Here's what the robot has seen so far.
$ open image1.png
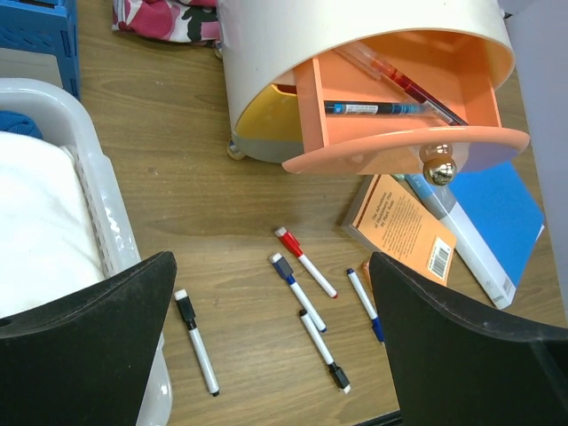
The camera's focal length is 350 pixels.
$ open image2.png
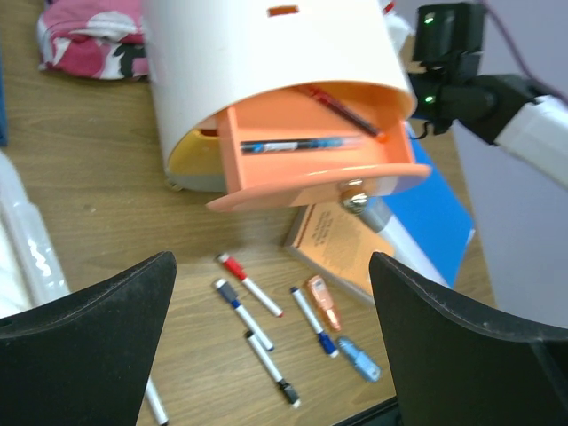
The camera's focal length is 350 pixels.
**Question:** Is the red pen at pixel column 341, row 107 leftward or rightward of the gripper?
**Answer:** Right

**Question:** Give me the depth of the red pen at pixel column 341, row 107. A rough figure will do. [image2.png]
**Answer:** 0.33 metres

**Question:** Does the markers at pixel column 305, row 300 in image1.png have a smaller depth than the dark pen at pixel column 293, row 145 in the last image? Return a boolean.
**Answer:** False

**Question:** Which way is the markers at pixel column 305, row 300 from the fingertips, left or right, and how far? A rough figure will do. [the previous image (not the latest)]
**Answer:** 0.03 metres right

